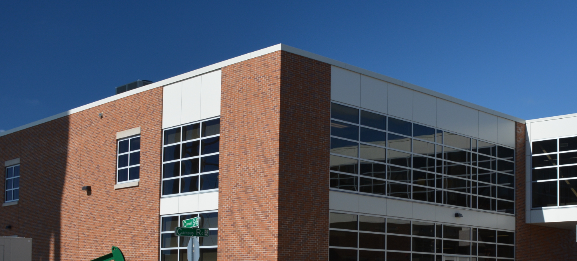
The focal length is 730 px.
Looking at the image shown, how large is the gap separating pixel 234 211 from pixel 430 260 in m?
8.74

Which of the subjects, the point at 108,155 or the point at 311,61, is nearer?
the point at 311,61

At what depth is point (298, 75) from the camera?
82.4 ft

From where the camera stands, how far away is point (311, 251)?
2460 cm

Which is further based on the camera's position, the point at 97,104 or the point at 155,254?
the point at 97,104

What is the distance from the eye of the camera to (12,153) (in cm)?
3923

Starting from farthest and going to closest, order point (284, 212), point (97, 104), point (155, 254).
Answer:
1. point (97, 104)
2. point (155, 254)
3. point (284, 212)

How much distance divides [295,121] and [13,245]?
15.6 m

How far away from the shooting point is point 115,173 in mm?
31576

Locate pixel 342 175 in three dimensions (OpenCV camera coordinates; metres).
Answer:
(1.95, 1.62, 26.16)

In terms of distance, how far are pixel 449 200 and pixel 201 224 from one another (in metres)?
10.5

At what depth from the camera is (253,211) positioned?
24.6m

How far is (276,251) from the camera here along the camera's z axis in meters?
23.6

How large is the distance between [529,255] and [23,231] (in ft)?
81.3

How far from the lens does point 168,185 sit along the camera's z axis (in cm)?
2854

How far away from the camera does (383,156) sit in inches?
1090

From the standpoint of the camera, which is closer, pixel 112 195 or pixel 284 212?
pixel 284 212

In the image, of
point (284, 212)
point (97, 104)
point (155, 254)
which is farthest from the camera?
point (97, 104)

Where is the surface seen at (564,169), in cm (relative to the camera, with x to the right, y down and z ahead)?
(1271, 179, 3255)

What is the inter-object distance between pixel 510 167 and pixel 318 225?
12796 mm

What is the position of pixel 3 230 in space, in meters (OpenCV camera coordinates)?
(-14.54, 5.16, 38.98)

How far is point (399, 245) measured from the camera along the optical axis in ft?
91.2

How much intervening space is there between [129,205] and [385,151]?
10.7 meters
